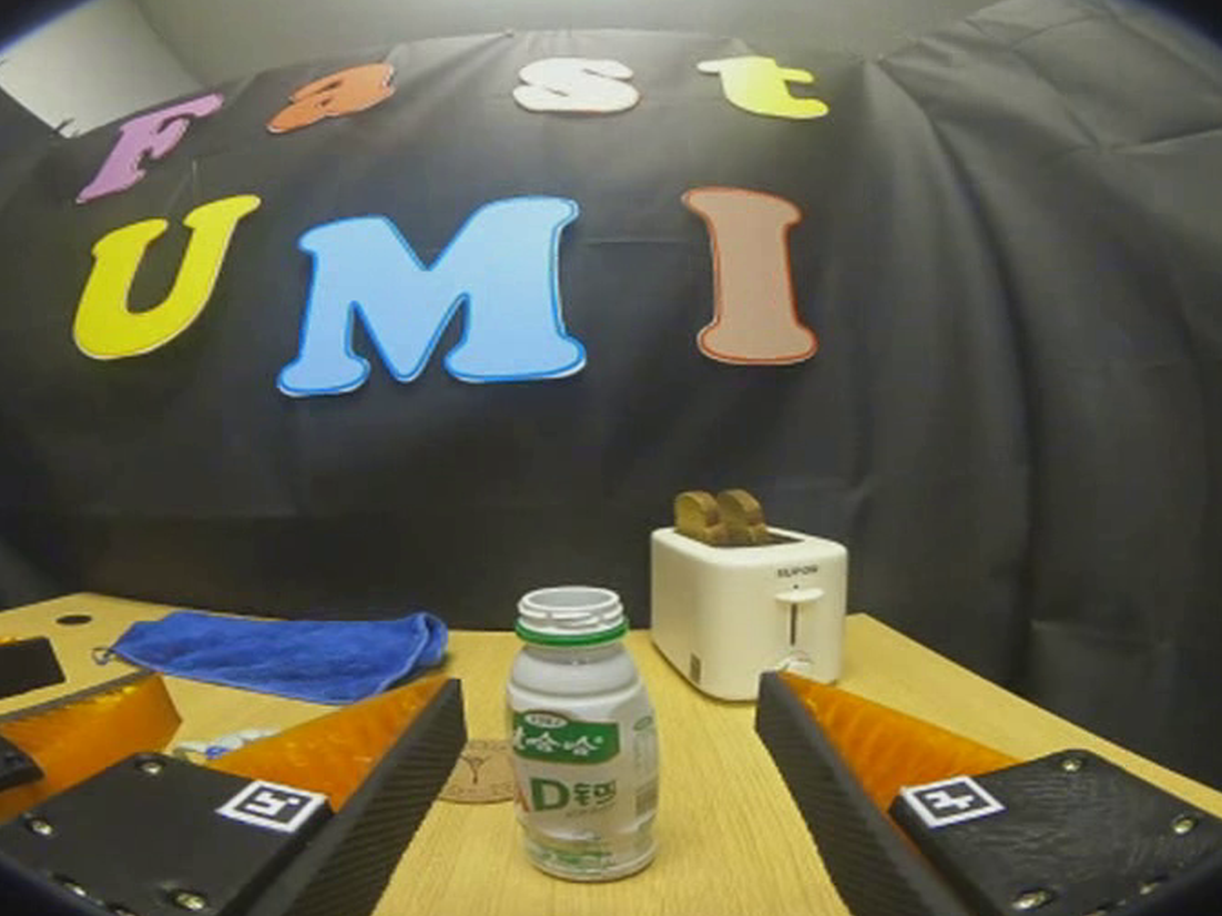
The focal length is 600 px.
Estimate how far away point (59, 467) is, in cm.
68.3
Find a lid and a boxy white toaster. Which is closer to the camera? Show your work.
Lid: at (567, 618), depth ≈ 18.9 cm
Boxy white toaster: at (745, 600), depth ≈ 42.6 cm
Comparison: 18.9 < 42.6
Closer: lid
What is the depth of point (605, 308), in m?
0.64
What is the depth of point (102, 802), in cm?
6.3
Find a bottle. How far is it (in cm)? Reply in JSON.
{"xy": [583, 740], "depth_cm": 19.6}
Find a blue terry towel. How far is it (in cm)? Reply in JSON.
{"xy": [332, 663], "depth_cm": 51.4}
